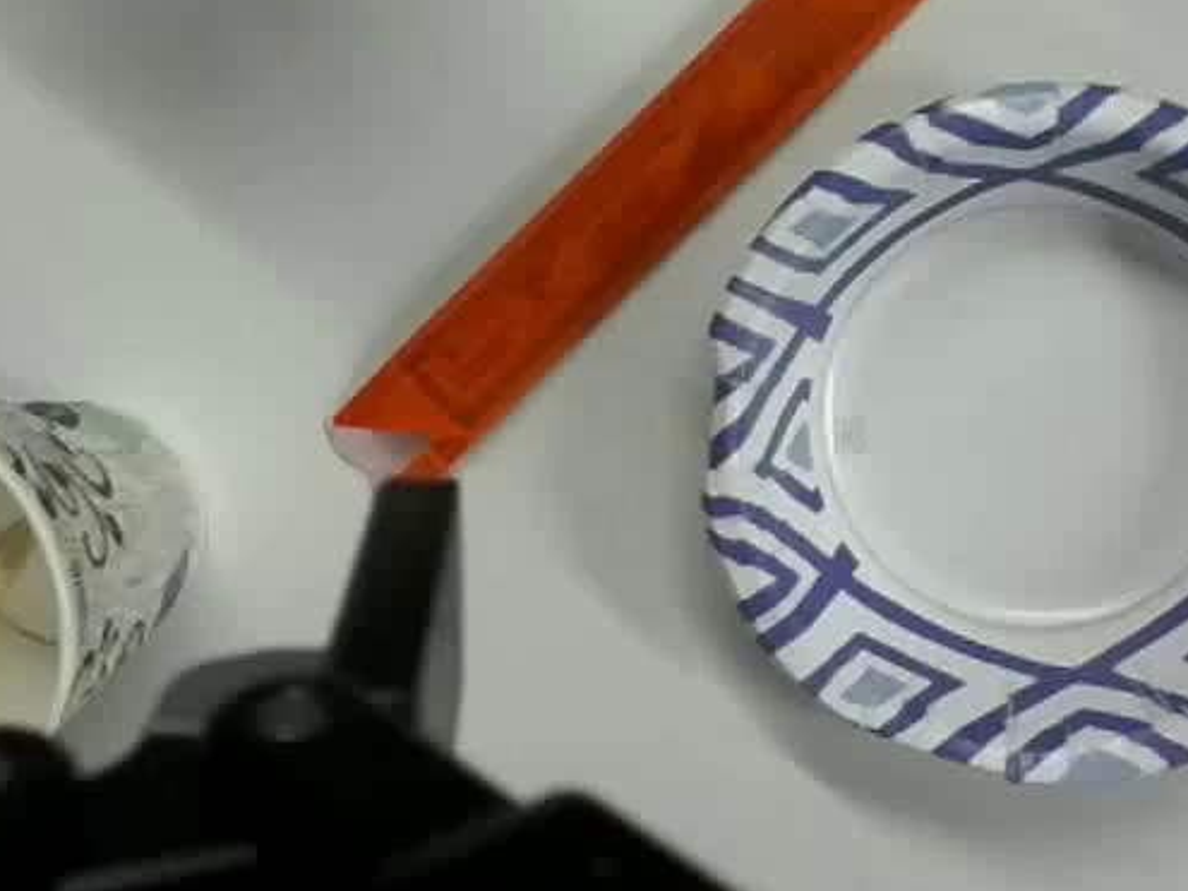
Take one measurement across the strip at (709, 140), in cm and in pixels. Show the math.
Physical span ≈ 3.0 cm
Edge pixels: (658, 88), (747, 179)
Span in the image = √((747 - 658)² + (179 - 88)²) = 127 px
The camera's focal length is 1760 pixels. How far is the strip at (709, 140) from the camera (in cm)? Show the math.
Distance = focal length · physical span / span in the image = 1760 · 3.0 / 127 = 41.6 cm
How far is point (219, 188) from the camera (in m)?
0.433
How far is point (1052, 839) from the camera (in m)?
0.421
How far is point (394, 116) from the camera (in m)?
0.426
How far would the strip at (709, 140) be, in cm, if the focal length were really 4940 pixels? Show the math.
Distance = focal length · physical span / span in the image = 4940 · 3.0 / 127 = 116.7 cm
